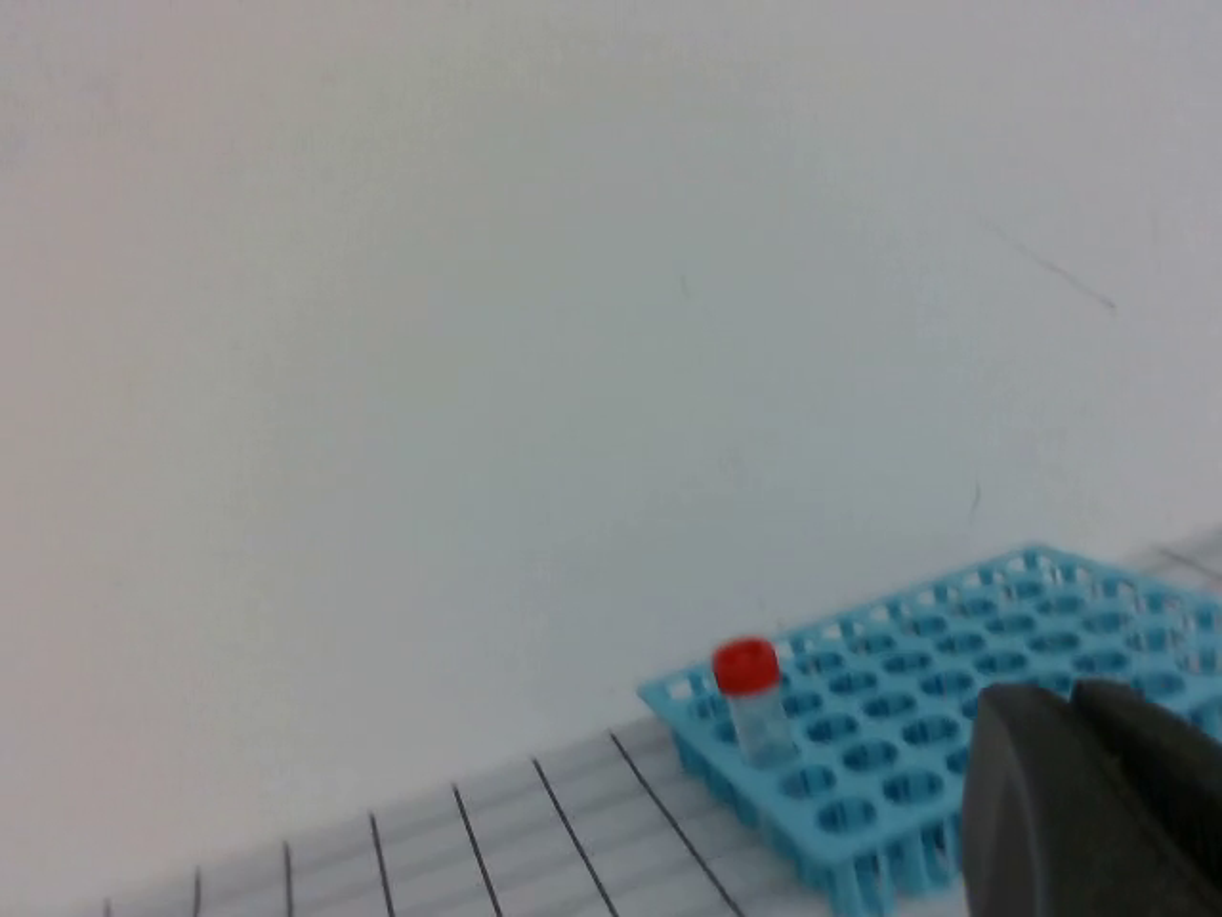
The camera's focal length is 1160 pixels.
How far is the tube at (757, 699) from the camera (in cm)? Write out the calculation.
Real span: about 2.4 cm
Opposite edges: (729, 705), (780, 695)
Span in the image = sqrt((780 - 729)^2 + (705 - 695)^2) = 52 px
Depth = focal length * real span / span in the image = 1160 * 2.4 / 52 = 53.5 cm
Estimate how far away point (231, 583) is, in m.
0.605
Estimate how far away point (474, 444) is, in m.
0.630
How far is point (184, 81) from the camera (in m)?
0.541
